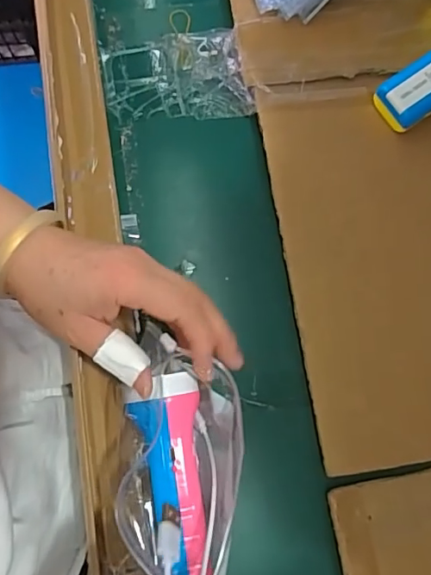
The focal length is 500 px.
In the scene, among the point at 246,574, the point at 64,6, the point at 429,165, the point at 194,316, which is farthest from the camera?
the point at 64,6

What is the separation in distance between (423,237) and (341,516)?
0.224 metres

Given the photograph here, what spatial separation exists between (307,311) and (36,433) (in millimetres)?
216

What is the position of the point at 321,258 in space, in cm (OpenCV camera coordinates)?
(8.4, -2.4, 39.6)

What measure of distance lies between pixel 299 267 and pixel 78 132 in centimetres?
23.1

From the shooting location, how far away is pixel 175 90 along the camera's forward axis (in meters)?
0.442

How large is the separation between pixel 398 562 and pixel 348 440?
0.276 ft

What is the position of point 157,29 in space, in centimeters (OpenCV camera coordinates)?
(-5.5, -24.2, 45.5)

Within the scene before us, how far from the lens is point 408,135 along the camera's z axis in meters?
0.417

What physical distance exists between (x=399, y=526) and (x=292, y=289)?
18.4 cm

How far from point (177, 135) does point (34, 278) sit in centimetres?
20.1

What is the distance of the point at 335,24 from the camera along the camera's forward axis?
43.0 centimetres

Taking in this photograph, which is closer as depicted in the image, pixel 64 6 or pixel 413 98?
pixel 413 98

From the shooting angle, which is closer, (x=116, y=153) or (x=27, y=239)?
(x=27, y=239)

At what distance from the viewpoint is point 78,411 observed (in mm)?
394

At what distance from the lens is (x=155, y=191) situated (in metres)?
0.423

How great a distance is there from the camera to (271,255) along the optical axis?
0.402 metres

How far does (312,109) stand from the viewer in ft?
1.387

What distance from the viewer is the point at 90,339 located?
0.998 feet

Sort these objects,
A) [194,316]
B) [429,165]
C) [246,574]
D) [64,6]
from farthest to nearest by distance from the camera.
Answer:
[64,6]
[429,165]
[246,574]
[194,316]

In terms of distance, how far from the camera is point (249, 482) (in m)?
0.384

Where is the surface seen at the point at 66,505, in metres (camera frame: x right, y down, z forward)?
(-0.112, 0.163, 0.384)

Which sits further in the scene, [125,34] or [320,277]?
[125,34]
